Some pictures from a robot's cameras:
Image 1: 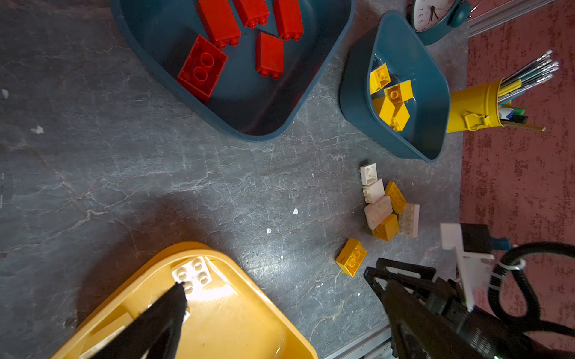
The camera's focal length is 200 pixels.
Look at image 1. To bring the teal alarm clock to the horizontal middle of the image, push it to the left.
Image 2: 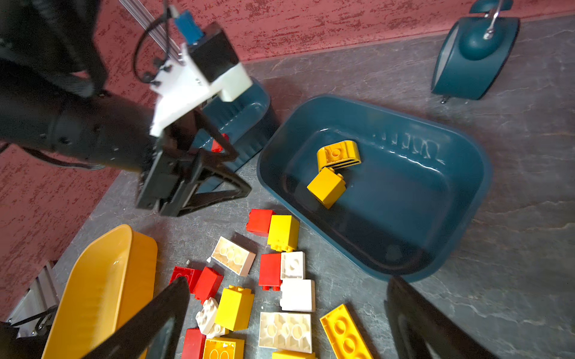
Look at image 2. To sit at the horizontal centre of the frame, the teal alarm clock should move left.
